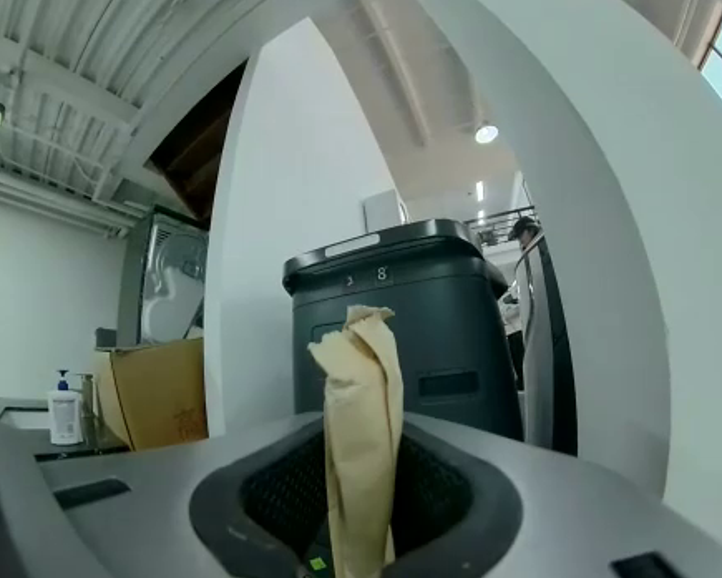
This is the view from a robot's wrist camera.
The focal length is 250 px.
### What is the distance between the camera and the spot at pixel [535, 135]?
Roughly 25.7cm.

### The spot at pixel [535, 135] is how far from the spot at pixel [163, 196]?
Roughly 293.2cm.

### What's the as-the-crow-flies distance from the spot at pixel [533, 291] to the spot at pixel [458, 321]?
Roughly 39.1cm.

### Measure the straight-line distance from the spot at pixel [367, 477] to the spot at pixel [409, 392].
Roughly 42.9cm.

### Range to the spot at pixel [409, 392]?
Roughly 47.7cm.

